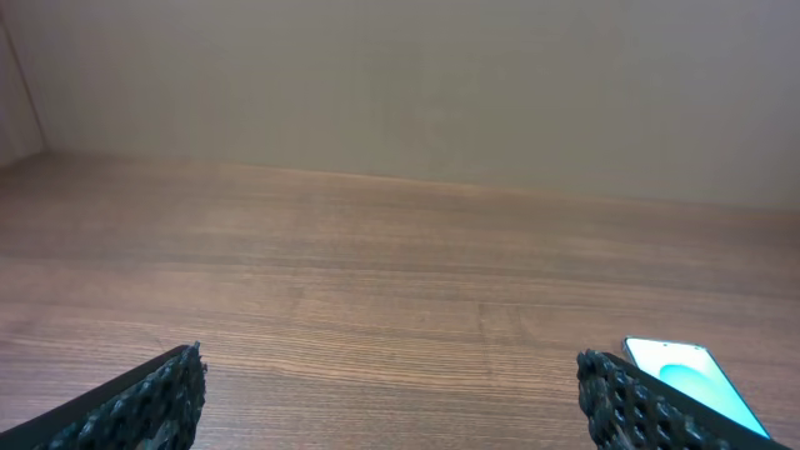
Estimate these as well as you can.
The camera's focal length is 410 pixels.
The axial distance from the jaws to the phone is 7.0in.
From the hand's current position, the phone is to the right.
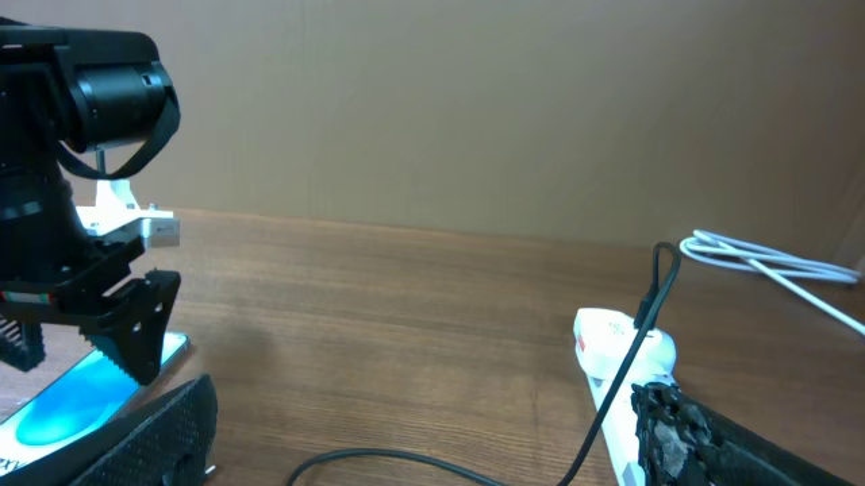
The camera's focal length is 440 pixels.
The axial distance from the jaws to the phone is 6.7in.
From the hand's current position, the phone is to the left.
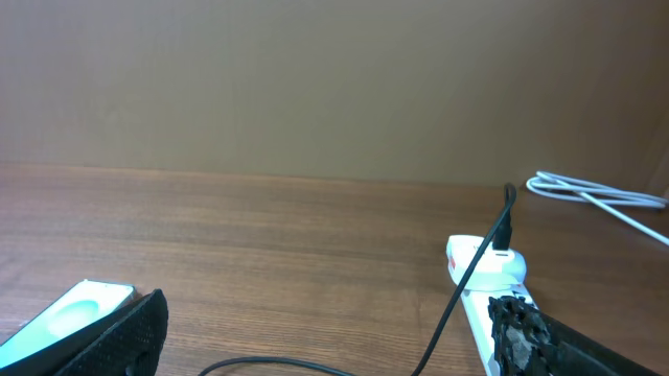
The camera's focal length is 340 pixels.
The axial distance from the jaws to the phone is 7.5in.
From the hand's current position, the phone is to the left.
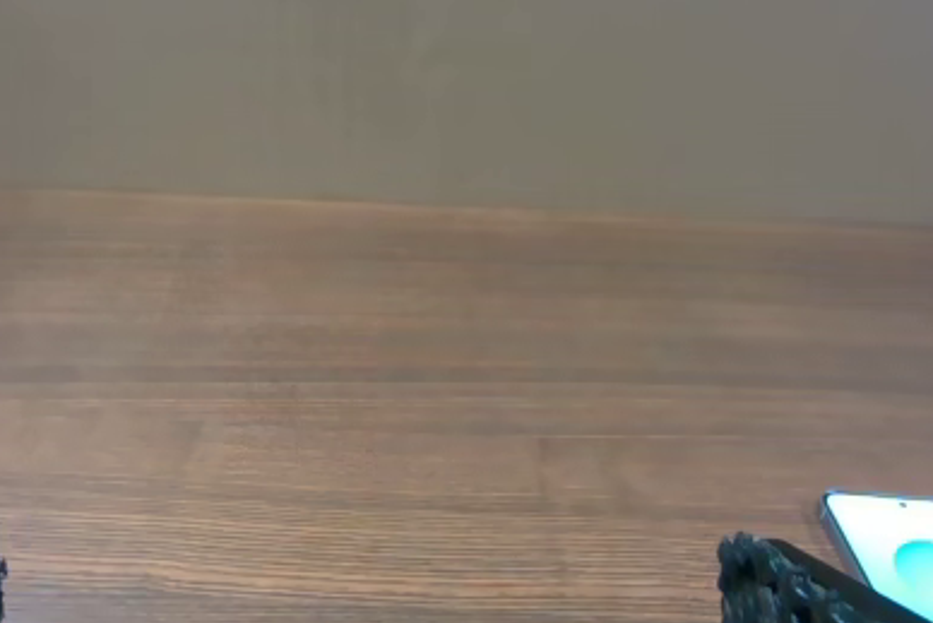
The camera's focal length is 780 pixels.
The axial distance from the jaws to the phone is 6.7in.
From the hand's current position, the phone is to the right.
